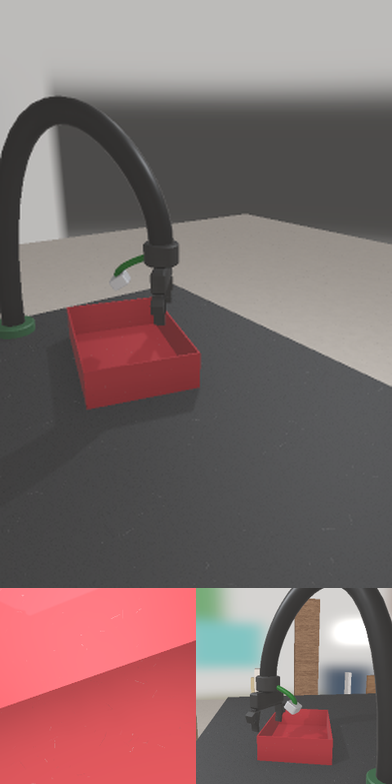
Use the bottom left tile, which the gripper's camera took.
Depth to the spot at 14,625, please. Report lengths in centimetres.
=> 12 cm
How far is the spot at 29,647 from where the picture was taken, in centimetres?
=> 13 cm
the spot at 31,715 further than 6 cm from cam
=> yes
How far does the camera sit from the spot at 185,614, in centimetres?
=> 14 cm
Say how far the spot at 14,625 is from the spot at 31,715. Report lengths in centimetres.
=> 4 cm
